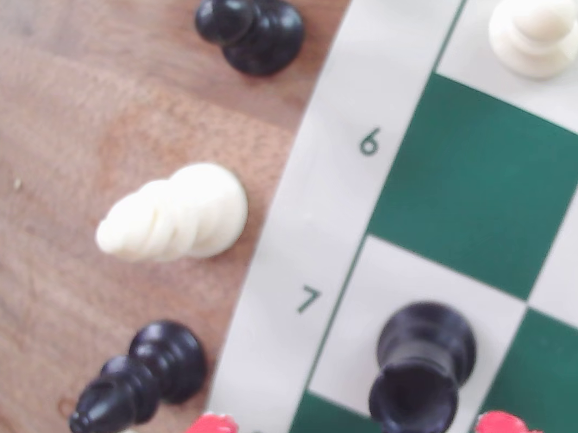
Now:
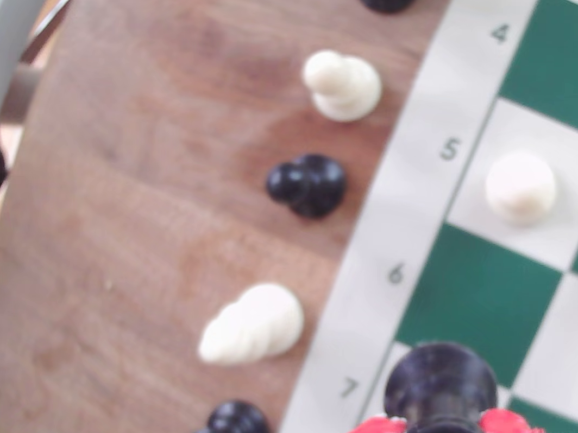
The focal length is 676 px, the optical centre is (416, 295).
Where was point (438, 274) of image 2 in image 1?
[425, 142]
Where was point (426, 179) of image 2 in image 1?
[410, 22]
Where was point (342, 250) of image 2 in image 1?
[298, 115]
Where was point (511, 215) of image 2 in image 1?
[525, 62]
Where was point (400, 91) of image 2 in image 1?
out of view
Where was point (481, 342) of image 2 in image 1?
[484, 234]
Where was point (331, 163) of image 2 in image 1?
[285, 7]
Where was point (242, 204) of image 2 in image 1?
[172, 66]
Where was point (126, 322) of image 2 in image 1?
[36, 227]
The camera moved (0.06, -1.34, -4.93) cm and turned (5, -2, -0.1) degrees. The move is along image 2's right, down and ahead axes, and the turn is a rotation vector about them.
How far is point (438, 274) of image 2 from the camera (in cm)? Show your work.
In image 1: (425, 142)
Lens distortion: small
Corrected for the turn = (425, 142) rotated by (-5, 2, 0.1) degrees = (449, 203)
Disparity in y = 203 - 274 = -71 px
Pixels from centre = 203 - 295 = -92 px
Depth = (focal length * move down - pixels from centre * move ahead) / disparity = (676 * (-1.34) - (-92) * (-4.93)) / (-71) = (-905.84 - 453.56) / (-71) = -1359.4 / (-71) = 19.1 cm
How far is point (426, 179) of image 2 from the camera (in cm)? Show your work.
In image 1: (410, 22)
Lens distortion: too large to triangulate
Estimated depth ~ 18.3 cm
